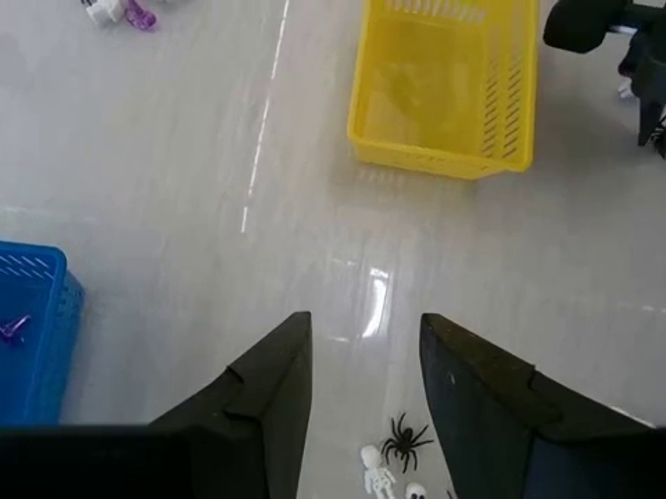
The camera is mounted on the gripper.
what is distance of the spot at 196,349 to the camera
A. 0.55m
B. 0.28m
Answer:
B.
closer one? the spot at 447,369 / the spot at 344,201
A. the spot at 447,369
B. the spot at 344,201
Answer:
A.
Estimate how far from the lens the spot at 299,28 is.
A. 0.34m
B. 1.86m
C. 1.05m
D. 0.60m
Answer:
A.
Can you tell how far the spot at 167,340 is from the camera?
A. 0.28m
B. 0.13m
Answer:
A.
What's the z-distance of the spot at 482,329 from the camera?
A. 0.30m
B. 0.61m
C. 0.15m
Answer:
A.
